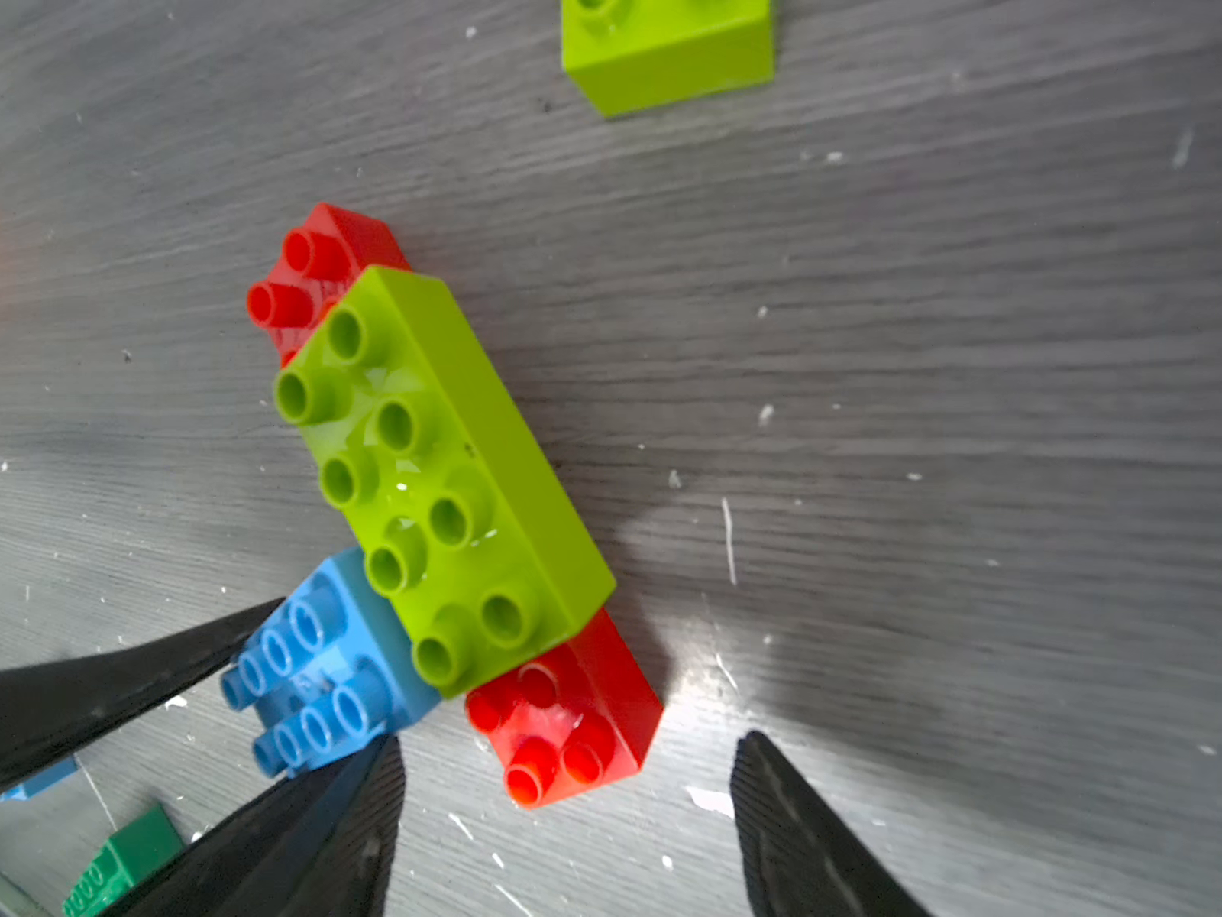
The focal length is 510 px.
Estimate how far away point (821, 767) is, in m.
0.104
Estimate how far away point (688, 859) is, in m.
0.121
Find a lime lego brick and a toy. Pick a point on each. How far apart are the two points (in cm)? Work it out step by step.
Lime lego brick: at (647, 52), depth ≈ 8.0 cm
Toy: at (484, 562), depth ≈ 8.5 cm
Offset in the image plane ≈ 7.9 cm
Depth offset = 8.5 - 8.0 = 0.5 cm
Straight-line distance = √(offset in the image plane² + depth offset²) = √(7.9² + 0.5²) = 7.9 cm
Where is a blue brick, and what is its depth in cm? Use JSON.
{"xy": [326, 666], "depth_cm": 10.3}
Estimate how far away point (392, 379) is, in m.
0.089
